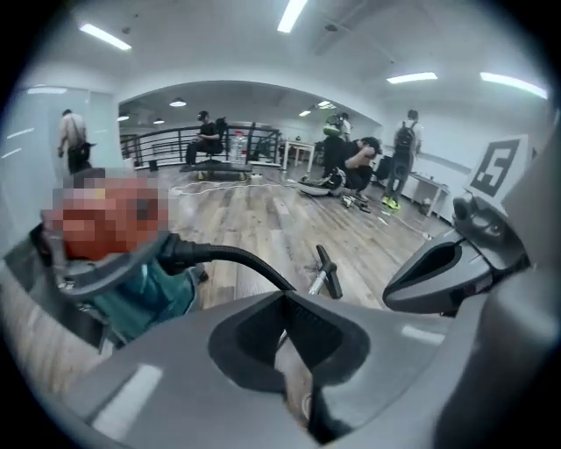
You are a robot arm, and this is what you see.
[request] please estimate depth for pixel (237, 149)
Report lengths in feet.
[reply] About 5.4 ft
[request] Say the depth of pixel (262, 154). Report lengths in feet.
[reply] About 11.9 ft
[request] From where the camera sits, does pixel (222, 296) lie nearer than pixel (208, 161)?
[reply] Yep
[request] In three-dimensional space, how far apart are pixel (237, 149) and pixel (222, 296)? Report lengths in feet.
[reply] About 6.1 ft
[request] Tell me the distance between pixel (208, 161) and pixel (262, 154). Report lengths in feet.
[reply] About 5.3 ft
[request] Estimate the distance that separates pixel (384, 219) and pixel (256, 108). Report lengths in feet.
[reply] About 14.7 ft
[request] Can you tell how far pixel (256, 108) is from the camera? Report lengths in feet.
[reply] About 10.6 ft
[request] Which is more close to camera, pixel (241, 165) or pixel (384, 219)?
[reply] Pixel (384, 219)
